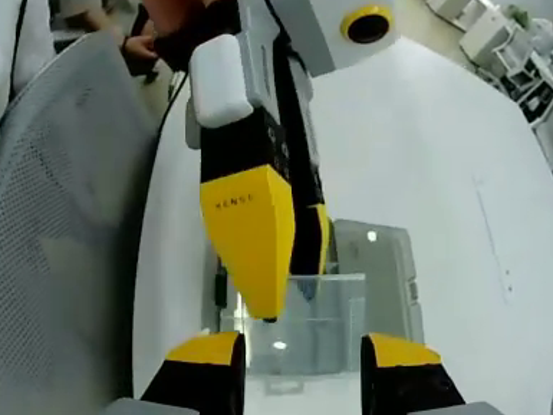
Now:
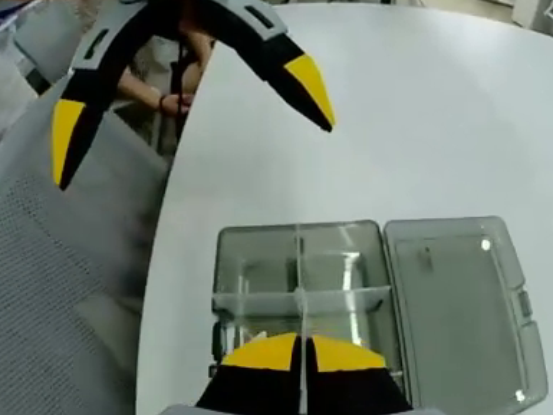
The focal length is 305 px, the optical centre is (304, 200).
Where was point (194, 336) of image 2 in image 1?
[181, 283]
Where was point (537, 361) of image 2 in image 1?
[419, 330]
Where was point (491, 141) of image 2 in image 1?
[411, 168]
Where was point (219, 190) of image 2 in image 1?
hidden
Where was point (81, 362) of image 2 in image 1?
[79, 306]
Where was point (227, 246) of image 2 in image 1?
hidden
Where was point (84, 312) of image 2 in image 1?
[82, 258]
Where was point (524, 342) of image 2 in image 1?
[411, 316]
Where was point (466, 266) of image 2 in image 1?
[378, 258]
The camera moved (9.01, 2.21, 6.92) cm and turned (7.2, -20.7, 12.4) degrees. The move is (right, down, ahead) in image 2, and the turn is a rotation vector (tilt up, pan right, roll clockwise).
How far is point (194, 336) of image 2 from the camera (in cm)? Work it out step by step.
In image 1: (181, 283)
Lens distortion: too large to triangulate
Estimated depth ≈ 21.0 cm
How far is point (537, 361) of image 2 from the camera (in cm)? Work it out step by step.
In image 1: (419, 330)
Lens distortion: too large to triangulate
Estimated depth ≈ 15.3 cm
